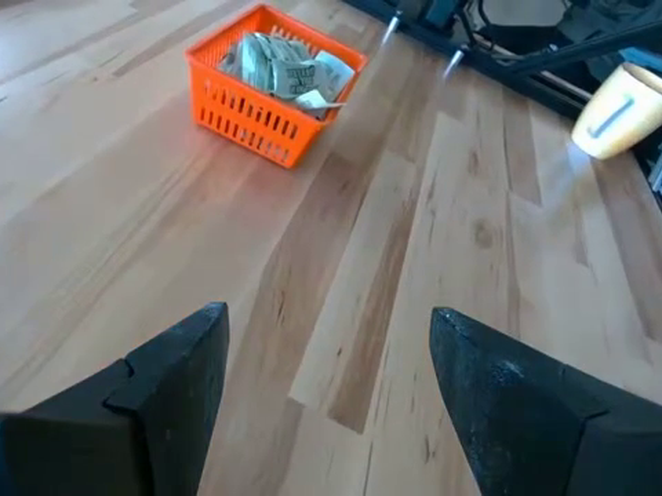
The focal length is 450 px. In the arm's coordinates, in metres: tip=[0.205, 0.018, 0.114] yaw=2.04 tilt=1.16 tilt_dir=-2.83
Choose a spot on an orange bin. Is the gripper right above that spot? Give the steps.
Orange bin: at (239, 110)
Where the gripper would land: (225, 490)
Error right in the picture ≈ -0.027 m (measured parallel to the ground, though from here the point appears right of the landing spot)
Error up in the picture ≈ 0.246 m
Picture right, in the arm's axes = (cos(yaw), sin(yaw)) = (cos(2.04), sin(2.04)) = (-0.452, 0.892)
Picture up, in the arm's axes = (-sin(yaw), cos(yaw)) = (-0.892, -0.452)
Move = error right · picture right + error up · picture up = -0.027 · (-0.452, 0.892) + 0.246 · (-0.892, -0.452) = (-0.207, -0.135) m
Target = tip + move = (0.205, 0.018) + (-0.207, -0.135) = (-0.002, -0.117) m
Distance to move = √((-0.207)² + (-0.135)²) = 0.247 m
Lined up (within 0.02 m)? 0.247 ≥ 0.02, so no
